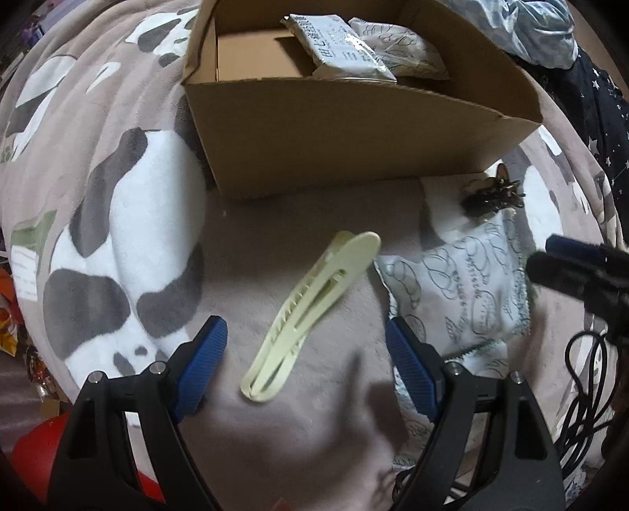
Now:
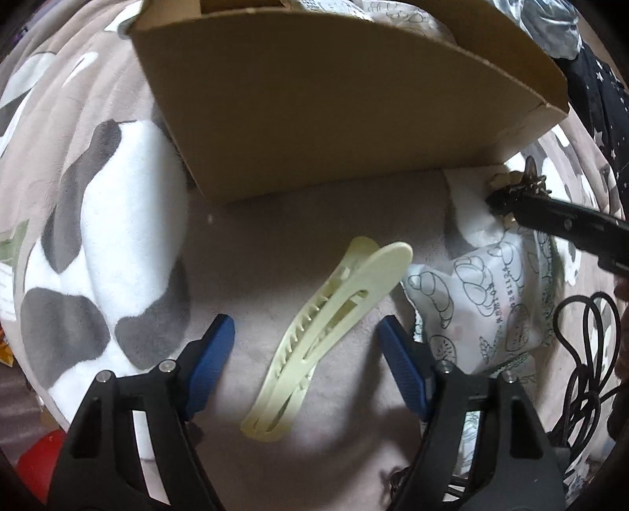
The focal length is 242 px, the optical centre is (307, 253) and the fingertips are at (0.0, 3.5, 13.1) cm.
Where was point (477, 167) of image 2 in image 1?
[453, 175]
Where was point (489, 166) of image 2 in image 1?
[464, 174]
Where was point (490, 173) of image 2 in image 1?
[465, 180]
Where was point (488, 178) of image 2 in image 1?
[464, 184]
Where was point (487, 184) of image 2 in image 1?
[462, 189]
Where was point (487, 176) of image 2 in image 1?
[462, 182]
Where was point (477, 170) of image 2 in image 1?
[453, 178]
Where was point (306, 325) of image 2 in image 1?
[298, 300]
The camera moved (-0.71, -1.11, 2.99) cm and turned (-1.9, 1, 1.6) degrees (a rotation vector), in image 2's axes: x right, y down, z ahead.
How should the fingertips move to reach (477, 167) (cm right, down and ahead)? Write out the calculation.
Match in image 1: (453, 175)
Lens distortion: too large to triangulate
Depth: about 13.7 cm
Right of the camera: about 12.5 cm
Down from the camera: about -6.3 cm
From the fingertips = (right, down, depth) - fingertips = (12.5, -6.3, 13.7) - (0.0, 3.5, 13.1) = (12.5, -9.8, 0.6) cm
Between the fingers? no
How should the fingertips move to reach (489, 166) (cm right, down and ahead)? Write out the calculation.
Match in image 1: (464, 174)
Lens distortion: too large to triangulate
Depth: about 13.9 cm
Right of the camera: about 14.1 cm
Down from the camera: about -6.8 cm
From the fingertips = (right, down, depth) - fingertips = (14.1, -6.8, 13.9) - (0.0, 3.5, 13.1) = (14.1, -10.3, 0.8) cm
Between the fingers? no
